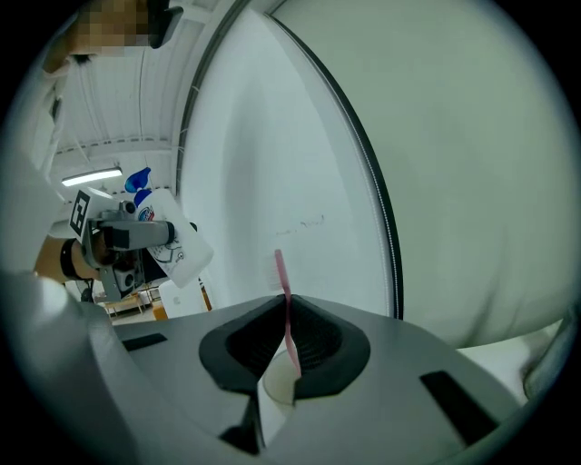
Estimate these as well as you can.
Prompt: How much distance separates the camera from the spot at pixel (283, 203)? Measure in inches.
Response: 9.2 in or so.

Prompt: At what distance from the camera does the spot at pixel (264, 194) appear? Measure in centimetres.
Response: 27.0 cm, roughly.

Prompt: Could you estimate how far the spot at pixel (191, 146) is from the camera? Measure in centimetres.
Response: 105.1 cm from the camera.

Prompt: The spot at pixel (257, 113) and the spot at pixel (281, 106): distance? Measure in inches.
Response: ~3.5 in

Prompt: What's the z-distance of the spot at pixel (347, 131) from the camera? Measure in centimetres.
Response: Approximately 22.2 cm.

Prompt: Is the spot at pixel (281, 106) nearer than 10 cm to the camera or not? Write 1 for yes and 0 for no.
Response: 0

